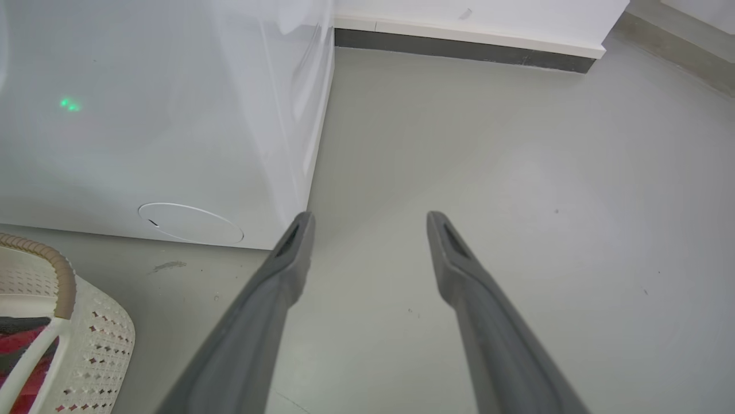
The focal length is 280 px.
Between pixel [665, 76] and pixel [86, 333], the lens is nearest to pixel [86, 333].
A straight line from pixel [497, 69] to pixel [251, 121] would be 74.3 centimetres long.
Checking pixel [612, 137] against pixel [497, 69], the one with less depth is pixel [612, 137].
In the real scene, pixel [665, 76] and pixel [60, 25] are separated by 125.2 centimetres, point to point.
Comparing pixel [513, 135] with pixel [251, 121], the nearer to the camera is pixel [251, 121].
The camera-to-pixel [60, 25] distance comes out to 13.9 centimetres.
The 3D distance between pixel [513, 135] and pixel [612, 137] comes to 23.6 centimetres.
